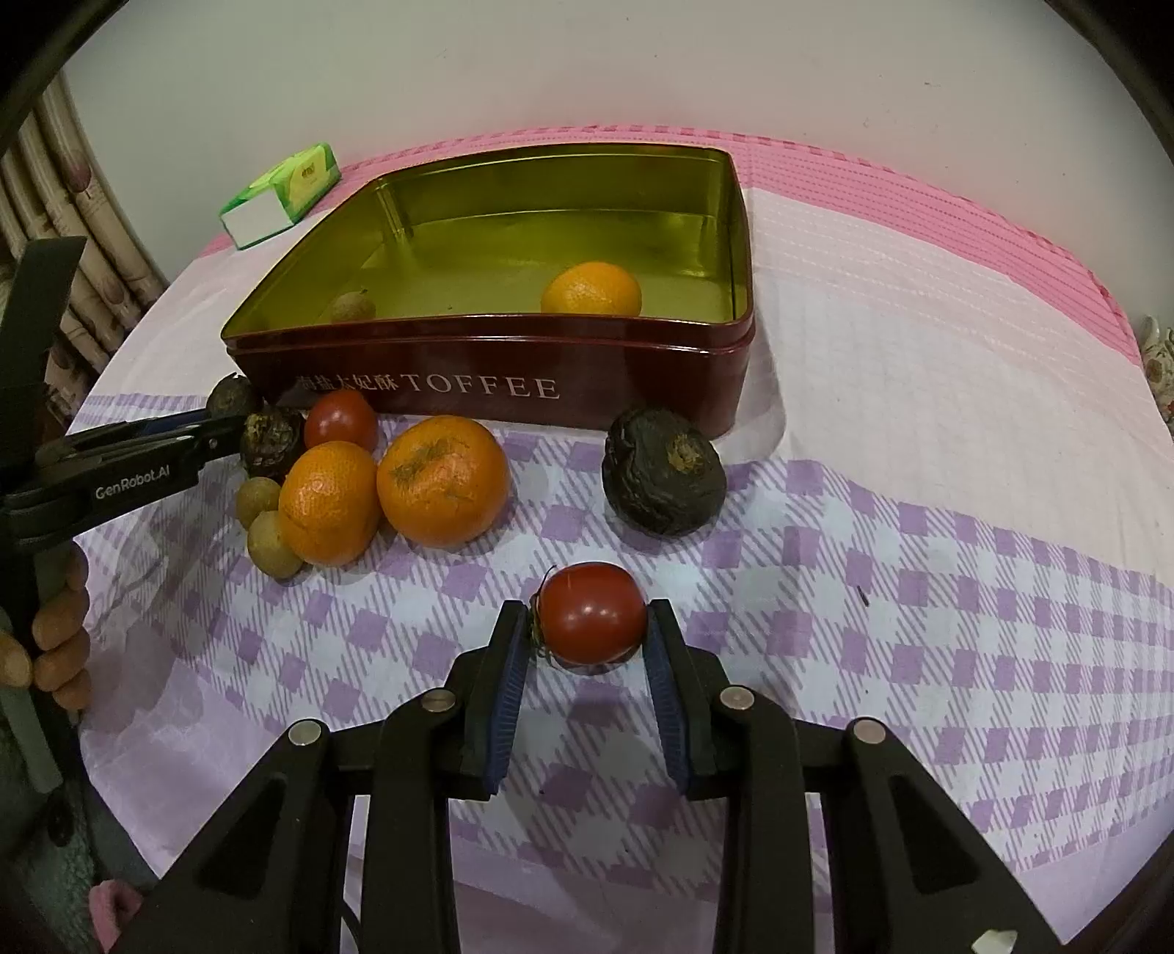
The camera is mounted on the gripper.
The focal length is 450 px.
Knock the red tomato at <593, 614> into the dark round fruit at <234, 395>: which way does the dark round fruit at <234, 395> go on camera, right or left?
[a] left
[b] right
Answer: a
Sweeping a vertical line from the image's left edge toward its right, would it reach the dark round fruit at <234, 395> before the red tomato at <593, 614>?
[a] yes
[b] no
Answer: a
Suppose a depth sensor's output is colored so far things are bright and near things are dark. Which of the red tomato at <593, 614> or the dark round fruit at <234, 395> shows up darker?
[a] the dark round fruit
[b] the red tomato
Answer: b
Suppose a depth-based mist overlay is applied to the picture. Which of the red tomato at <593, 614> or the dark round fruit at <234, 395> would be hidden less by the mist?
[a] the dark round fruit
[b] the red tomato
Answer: b
